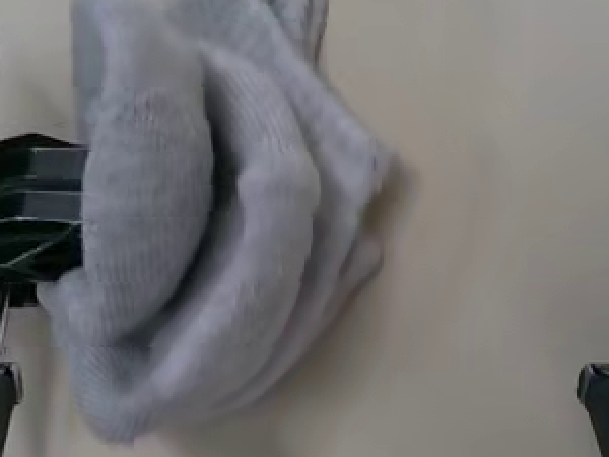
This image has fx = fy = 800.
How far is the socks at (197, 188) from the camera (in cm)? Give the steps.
True size ≈ 5.6 cm
Edges: (84, 222), (374, 137)
Size in pixels = √((374 - 84)² + (222 - 137)²) = 302 px
Depth = focal length × true size / size in pixels = 800 × 5.6 / 302 = 14.8 cm
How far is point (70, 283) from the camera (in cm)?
17.6
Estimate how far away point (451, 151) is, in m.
0.137
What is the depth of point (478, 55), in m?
0.135
